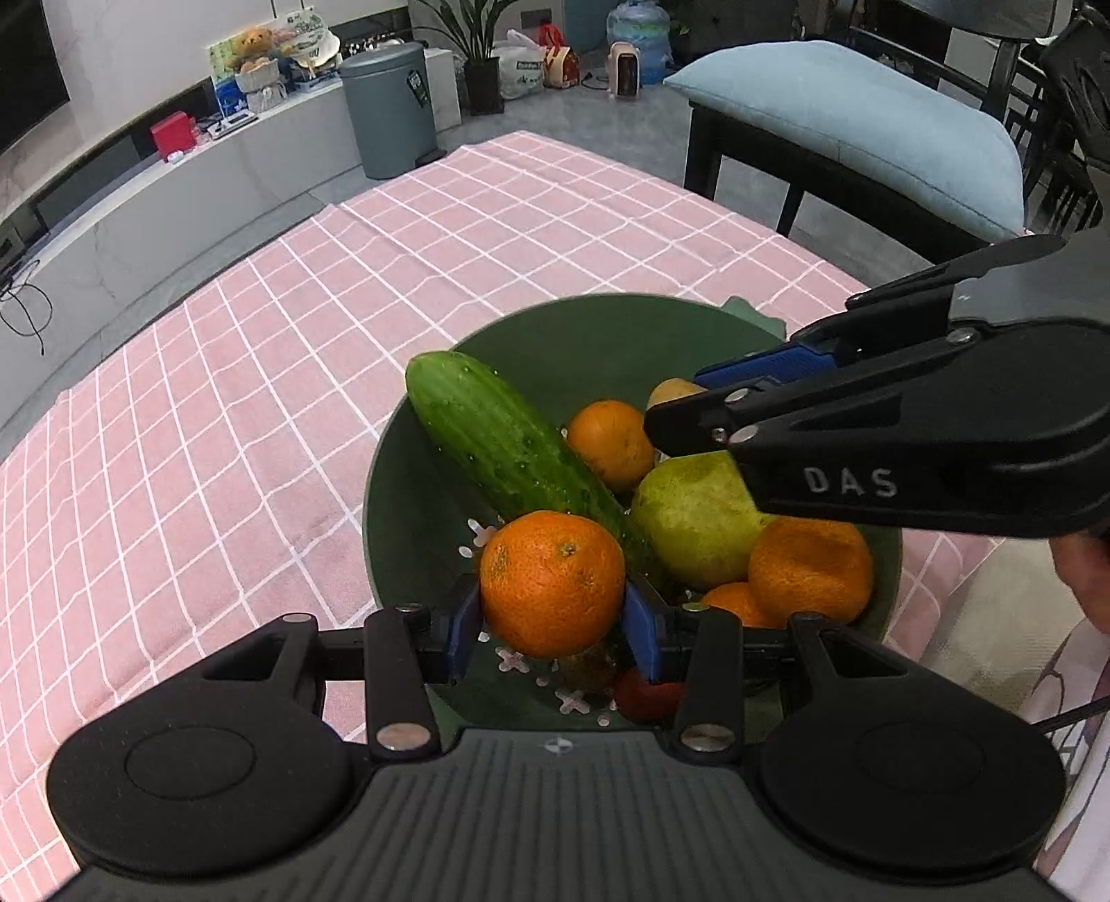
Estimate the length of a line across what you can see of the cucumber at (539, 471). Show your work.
Actual span ~ 3.5 cm
Opposite edges: (496, 510), (568, 446)
Apparent span = sqrt((568 - 496)**2 + (510 - 446)**2) = 96 px
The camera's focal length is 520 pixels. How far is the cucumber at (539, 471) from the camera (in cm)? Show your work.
Distance = focal length * actual span / apparent span = 520 * 3.5 / 96 = 19.0 cm
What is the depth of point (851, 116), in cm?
38.7
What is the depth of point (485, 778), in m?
0.050
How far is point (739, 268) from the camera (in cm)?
36.2
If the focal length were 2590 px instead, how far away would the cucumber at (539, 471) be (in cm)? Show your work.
Distance = focal length * actual span / apparent span = 2590 * 3.5 / 96 = 94.4 cm
